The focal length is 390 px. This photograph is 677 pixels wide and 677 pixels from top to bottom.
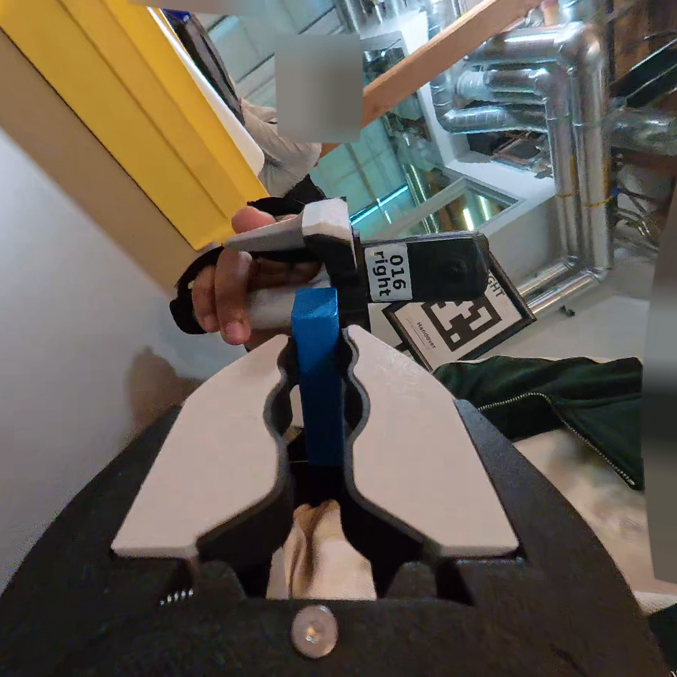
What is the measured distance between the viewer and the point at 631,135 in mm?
2474

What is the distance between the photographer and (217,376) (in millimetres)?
103

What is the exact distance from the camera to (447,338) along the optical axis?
1.048m

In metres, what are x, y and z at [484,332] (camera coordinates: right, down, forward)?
(0.378, -0.009, 1.041)

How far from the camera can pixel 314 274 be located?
0.244 metres

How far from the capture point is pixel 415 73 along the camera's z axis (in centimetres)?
271.1

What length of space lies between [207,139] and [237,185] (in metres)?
0.047

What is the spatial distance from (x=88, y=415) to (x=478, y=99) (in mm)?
4602

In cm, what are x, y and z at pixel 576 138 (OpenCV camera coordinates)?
(142.6, -119.0, 252.3)

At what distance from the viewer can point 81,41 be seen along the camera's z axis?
1.026 feet

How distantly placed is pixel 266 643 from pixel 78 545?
37 mm

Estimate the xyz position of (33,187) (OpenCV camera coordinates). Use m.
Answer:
(-0.176, -0.086, 0.223)

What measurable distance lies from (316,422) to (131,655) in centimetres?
9.3

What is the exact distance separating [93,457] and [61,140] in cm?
26.0

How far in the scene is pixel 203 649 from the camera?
1.76 inches

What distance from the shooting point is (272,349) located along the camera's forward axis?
116mm

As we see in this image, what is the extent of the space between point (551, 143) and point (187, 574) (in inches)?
130.72

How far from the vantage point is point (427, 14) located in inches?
141.81

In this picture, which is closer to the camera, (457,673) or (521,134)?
(457,673)
